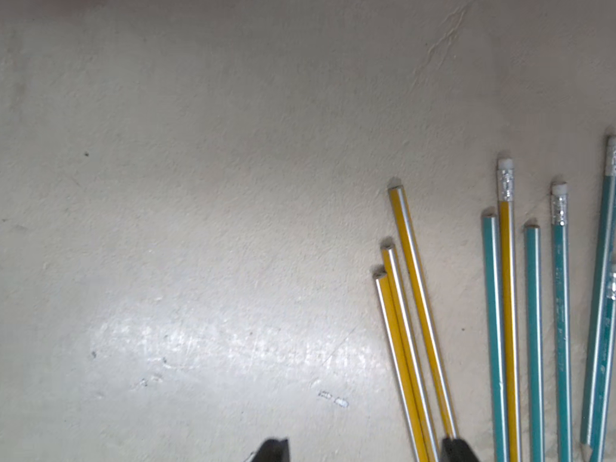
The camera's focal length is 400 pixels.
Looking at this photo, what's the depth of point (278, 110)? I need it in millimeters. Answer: ~168 mm
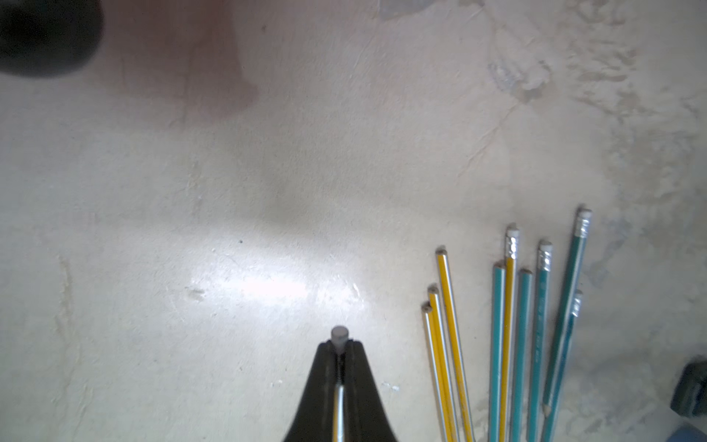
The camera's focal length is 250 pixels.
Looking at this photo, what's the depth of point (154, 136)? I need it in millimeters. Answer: ~121 mm
